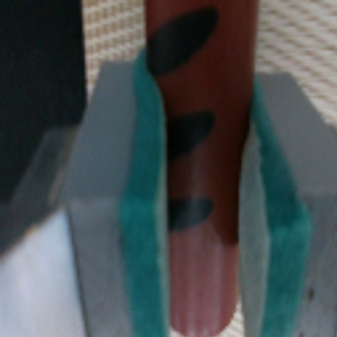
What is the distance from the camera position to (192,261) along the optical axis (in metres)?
0.077

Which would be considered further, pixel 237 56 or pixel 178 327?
pixel 178 327

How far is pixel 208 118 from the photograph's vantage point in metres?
0.065

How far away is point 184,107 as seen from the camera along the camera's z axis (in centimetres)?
6.5

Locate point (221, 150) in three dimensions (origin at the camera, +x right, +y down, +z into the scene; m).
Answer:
(0.011, -0.003, 0.068)

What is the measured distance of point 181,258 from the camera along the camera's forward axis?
77mm

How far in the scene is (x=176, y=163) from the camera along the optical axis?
6.9 cm

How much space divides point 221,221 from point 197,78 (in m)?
0.026

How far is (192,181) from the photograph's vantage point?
0.230 feet

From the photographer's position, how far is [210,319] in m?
0.085

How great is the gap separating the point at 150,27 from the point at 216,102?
1.7 cm

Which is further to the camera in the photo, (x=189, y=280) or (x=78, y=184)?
(x=189, y=280)

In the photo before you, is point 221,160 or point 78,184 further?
point 221,160

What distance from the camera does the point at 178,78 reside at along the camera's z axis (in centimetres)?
6.3

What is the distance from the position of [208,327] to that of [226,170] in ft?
0.115

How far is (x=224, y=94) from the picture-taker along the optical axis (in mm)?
64

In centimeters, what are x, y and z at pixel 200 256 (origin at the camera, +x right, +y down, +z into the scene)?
(0.8, 1.6, 7.7)

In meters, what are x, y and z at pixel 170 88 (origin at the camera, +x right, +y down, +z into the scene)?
(0.001, -0.012, 0.064)

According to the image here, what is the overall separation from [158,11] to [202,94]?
1.4 centimetres
